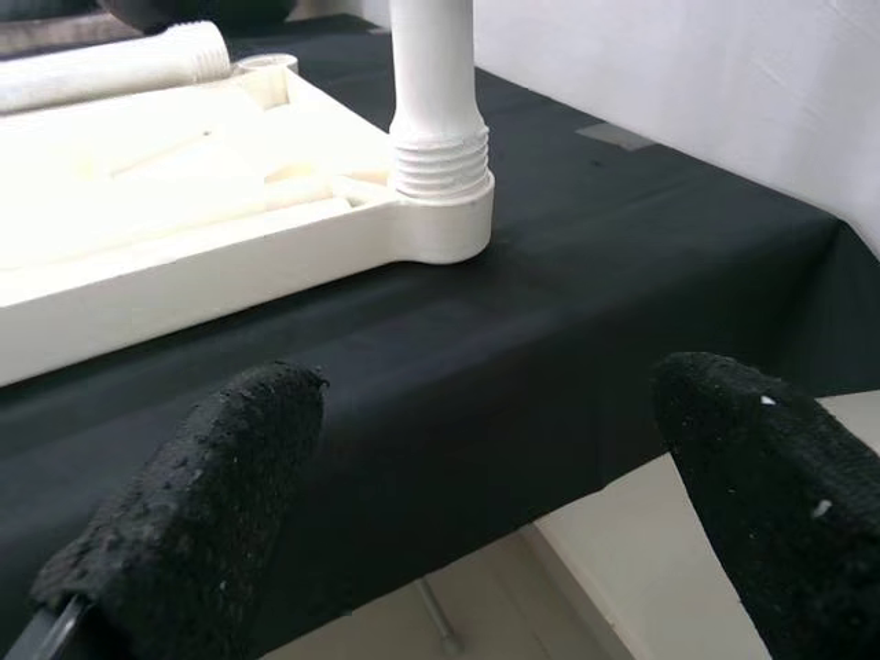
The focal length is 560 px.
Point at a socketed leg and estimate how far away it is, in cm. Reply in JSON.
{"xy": [436, 131], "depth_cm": 23.9}
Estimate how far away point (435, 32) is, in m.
0.217
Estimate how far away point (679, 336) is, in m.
0.294
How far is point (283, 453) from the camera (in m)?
0.086
